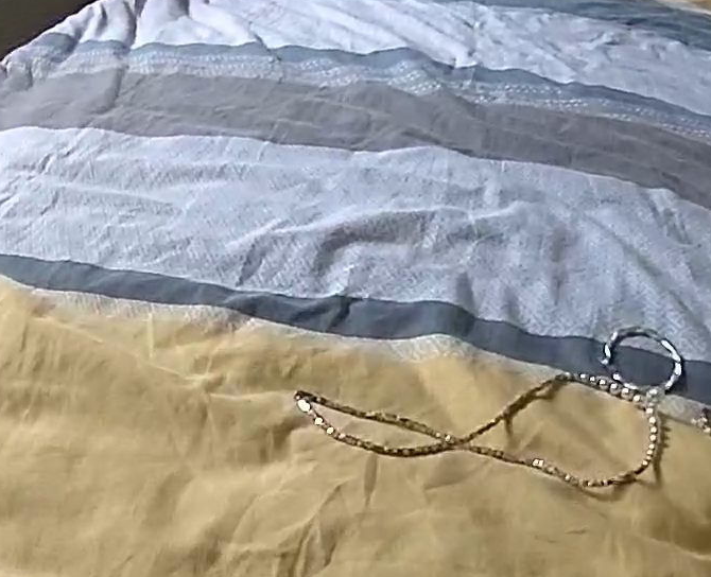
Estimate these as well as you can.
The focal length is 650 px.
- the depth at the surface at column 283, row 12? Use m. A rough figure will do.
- 0.88 metres
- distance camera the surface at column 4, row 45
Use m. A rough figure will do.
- 1.41 metres
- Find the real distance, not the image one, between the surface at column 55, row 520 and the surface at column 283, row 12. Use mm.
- 805 millimetres
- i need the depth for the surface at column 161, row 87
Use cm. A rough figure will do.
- 62 centimetres
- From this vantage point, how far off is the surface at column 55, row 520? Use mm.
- 237 millimetres
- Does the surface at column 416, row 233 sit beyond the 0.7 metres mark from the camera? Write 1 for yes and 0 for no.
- 0
